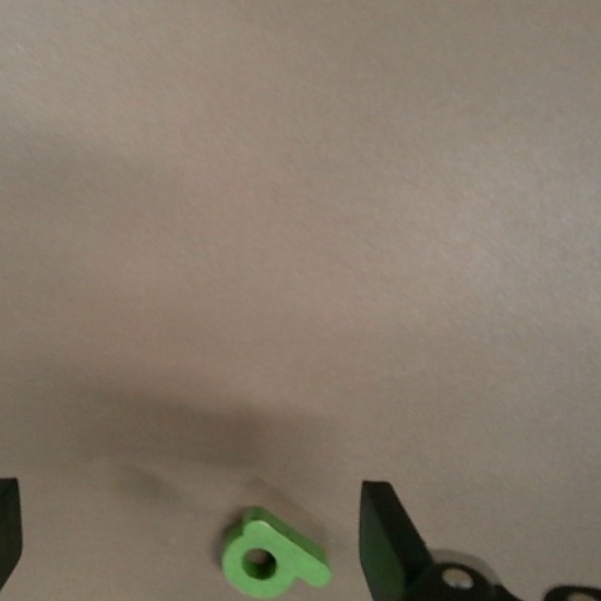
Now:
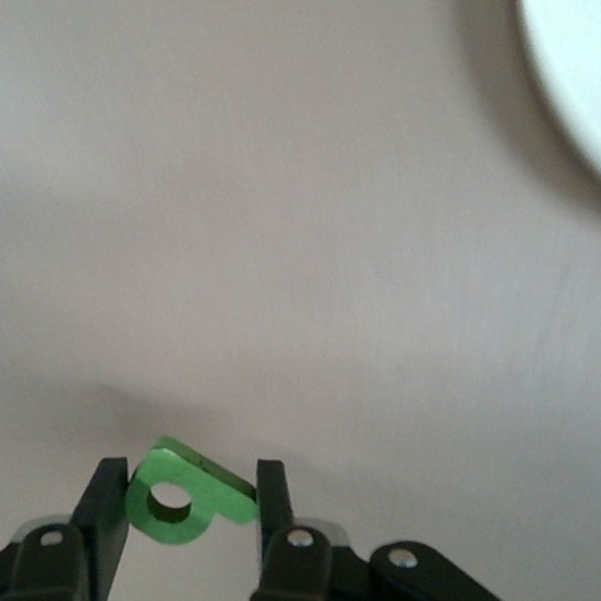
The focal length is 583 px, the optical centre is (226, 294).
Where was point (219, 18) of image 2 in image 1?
out of view
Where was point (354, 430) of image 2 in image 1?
[421, 205]
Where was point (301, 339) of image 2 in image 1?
[361, 88]
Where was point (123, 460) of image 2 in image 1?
on the gripper
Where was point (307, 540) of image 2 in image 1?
on the gripper
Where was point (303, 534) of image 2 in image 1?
on the gripper
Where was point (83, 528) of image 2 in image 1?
on the gripper
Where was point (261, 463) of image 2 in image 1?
on the gripper
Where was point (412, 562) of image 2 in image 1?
on the gripper
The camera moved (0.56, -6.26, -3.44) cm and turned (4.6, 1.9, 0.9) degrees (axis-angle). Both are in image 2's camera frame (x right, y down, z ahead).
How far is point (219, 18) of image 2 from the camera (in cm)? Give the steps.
In image 1: out of view, so can't triangulate
Estimated depth ≈ 19.9 cm
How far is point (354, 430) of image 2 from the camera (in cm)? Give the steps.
In image 1: (421, 205)
Lens distortion: small
With the camera's turn undone = (421, 205) rotated by (-4.6, -1.9, -0.9) degrees = (397, 250)
Disparity in y = 250 - 430 = -180 px
Pixels from centre = 250 - 294 = -44 px
Depth = (focal length · move down - pixels from centre · move ahead) / disparity = (583 · (-6.26) - (-44) · (-3.44)) / (-180) = (-3649.58 - 151.36) / (-180) = -3800.94 / (-180) = 21.1 cm
